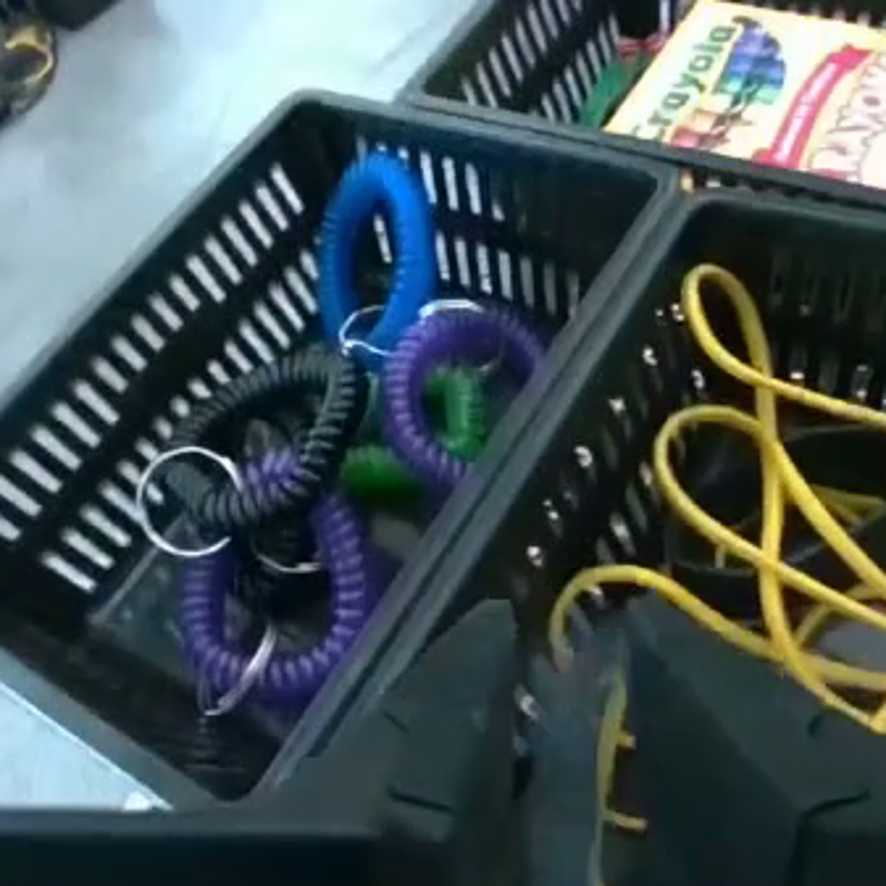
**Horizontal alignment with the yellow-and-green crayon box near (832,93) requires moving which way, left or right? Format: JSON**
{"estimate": "right"}

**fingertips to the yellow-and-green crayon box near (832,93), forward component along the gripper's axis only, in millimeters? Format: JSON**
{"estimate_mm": 133}

